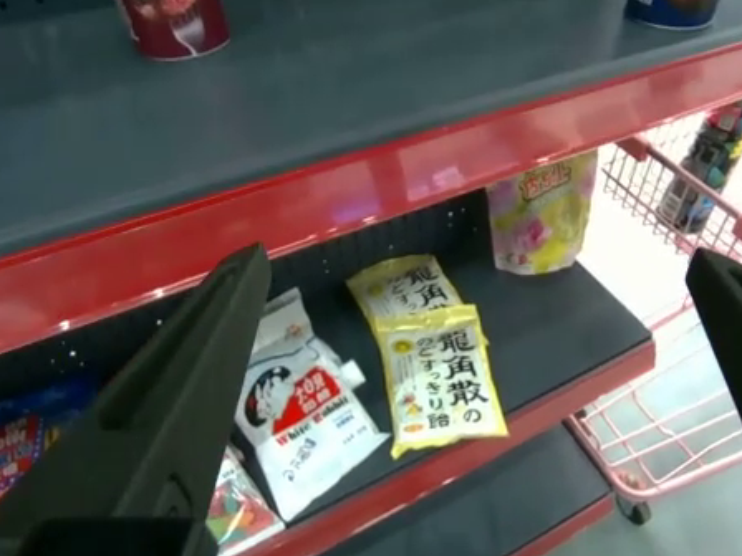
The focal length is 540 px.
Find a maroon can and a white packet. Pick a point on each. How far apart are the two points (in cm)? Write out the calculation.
Maroon can: at (171, 9), depth ~ 34.3 cm
White packet: at (303, 421), depth ~ 58.8 cm
Offset across the image ~ 32.3 cm
Depth offset = 58.8 - 34.3 = 24.5 cm
Straight-line distance = sqrt(offset across the image**2 + depth offset**2) = sqrt(32.3**2 + 24.5**2) = 40.5 cm
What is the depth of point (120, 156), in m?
0.279
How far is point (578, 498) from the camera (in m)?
0.966
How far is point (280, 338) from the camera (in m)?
0.646
